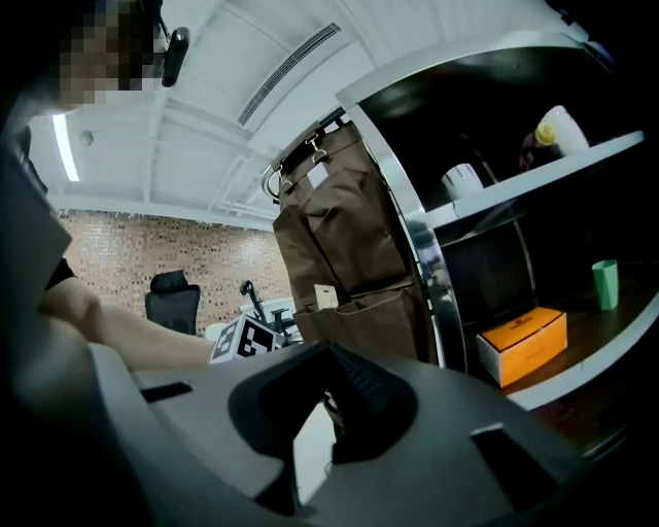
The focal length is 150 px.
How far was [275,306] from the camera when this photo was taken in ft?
8.87

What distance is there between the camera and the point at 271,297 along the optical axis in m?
2.98

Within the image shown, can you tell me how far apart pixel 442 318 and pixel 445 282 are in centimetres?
4.0

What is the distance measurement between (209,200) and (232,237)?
0.80m

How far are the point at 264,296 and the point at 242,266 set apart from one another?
72.2 cm

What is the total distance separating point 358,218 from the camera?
19.9 centimetres

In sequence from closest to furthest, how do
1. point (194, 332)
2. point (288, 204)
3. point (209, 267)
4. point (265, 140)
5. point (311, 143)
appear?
point (311, 143) → point (288, 204) → point (194, 332) → point (265, 140) → point (209, 267)

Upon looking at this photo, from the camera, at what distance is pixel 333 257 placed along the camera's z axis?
245 mm

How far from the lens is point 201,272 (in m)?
2.09

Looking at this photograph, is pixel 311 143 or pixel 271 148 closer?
pixel 311 143

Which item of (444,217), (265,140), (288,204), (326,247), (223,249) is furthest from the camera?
(223,249)

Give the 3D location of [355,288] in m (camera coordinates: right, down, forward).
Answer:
(0.043, 0.043, 0.253)

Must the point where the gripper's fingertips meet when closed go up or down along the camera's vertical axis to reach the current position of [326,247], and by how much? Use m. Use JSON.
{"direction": "up", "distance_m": 0.077}

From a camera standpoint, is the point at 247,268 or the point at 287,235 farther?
the point at 247,268

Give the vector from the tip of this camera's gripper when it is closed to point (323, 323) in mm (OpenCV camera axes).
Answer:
(-4, 56, 160)

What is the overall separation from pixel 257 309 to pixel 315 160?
204.8 centimetres

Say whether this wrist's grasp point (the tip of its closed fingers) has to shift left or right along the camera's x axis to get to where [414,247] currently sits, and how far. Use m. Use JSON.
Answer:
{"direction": "right", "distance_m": 0.103}

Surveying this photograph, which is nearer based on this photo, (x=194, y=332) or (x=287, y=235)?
(x=287, y=235)

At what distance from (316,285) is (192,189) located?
2963mm

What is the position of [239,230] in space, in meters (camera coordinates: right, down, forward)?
(-1.826, -0.660, 2.855)

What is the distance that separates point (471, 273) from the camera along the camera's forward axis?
45.4 centimetres

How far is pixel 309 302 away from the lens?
1.058 ft

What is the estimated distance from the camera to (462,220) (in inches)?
6.22

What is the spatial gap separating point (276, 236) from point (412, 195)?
0.866 ft

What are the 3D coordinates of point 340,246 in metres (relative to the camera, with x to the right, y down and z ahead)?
(0.015, -0.024, 0.225)

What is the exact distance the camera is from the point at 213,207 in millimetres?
2357

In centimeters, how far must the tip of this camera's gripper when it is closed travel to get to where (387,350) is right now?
14.5
